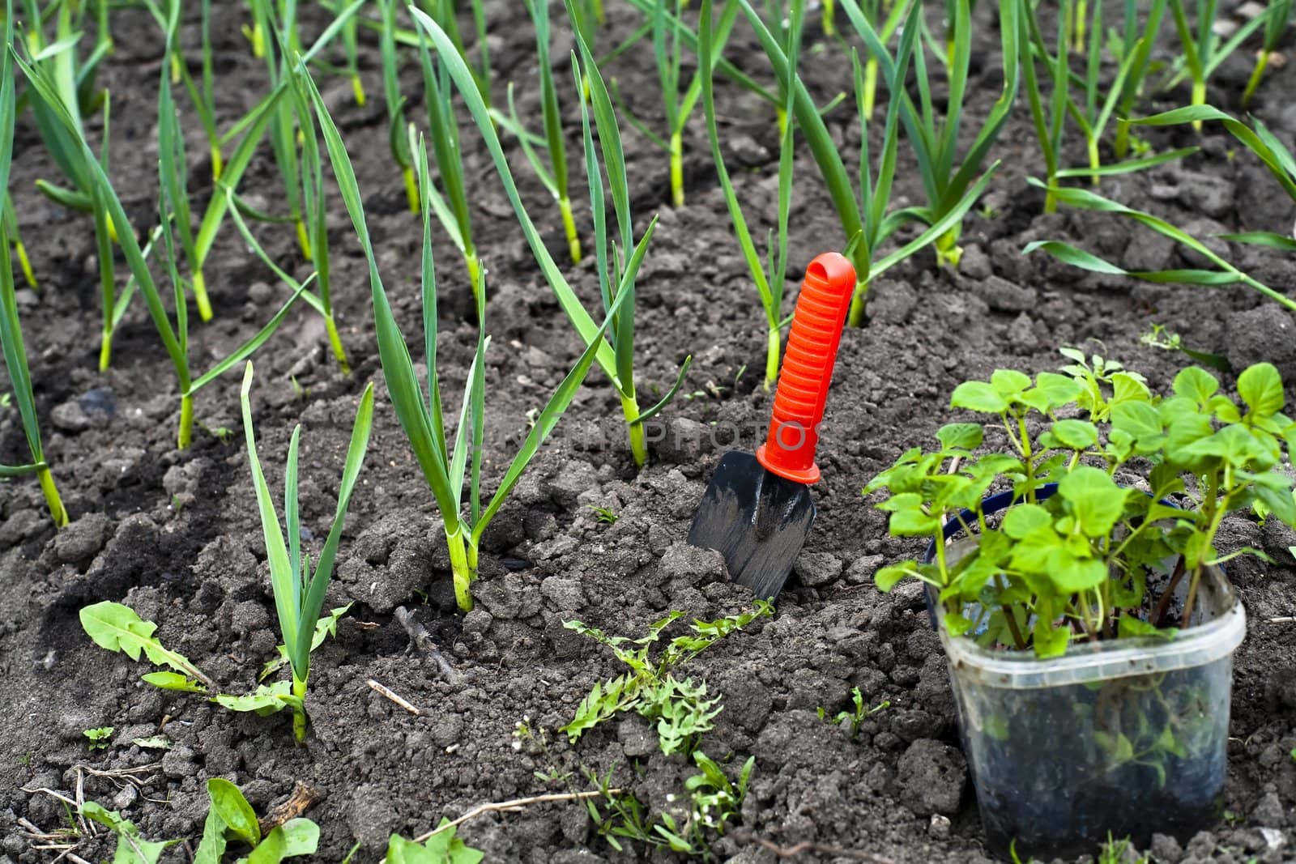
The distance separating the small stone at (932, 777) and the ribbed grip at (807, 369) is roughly 221 mm.
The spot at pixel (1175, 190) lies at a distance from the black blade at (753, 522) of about 477 mm.
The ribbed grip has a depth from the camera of 948 mm.
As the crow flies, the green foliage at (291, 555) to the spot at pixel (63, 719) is 191 mm.
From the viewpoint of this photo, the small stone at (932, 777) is 864 mm away.
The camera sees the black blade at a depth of 988 mm.
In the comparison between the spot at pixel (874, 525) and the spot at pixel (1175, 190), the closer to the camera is the spot at pixel (874, 525).
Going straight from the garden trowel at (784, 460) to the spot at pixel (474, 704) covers 210 mm.
